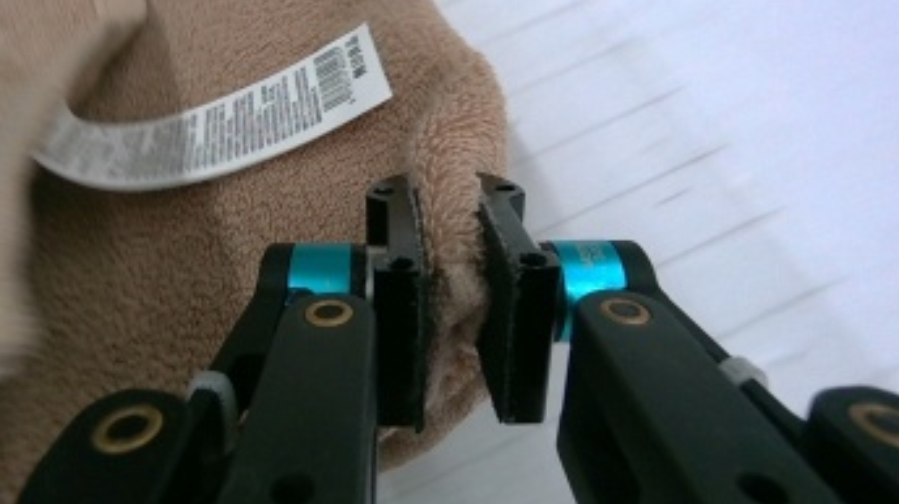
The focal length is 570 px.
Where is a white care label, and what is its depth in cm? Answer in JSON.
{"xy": [223, 129], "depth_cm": 15.7}
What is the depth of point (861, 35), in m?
0.151
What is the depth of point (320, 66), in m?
0.161
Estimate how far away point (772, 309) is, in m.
0.125
